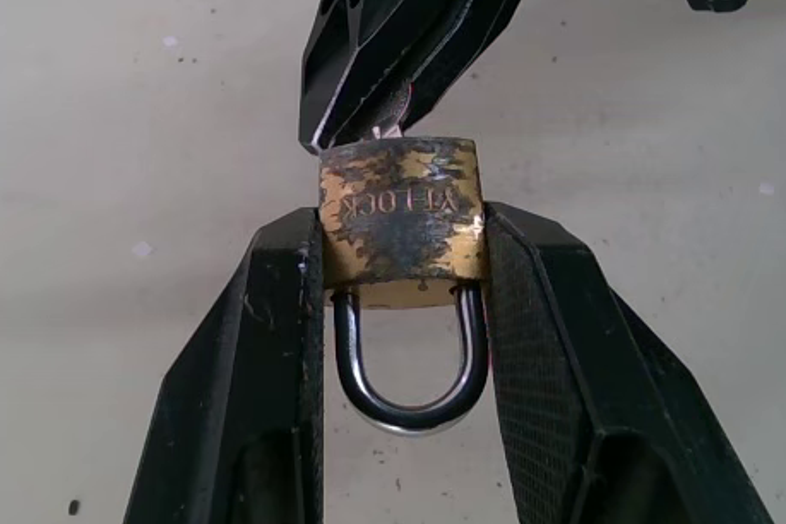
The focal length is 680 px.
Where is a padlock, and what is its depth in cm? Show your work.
Location: (401, 206)
Opposite edges: (397, 137), (415, 433)
Apparent size = √((415 − 397)² + (433 − 137)²) = 297 px
Actual size ≈ 4.2 cm
Distance = focal length × actual size ÷ apparent size = 680 × 4.2 ÷ 297 = 9.6 cm
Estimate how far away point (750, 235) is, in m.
0.188
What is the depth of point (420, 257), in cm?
9.3
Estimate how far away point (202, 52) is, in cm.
24.0
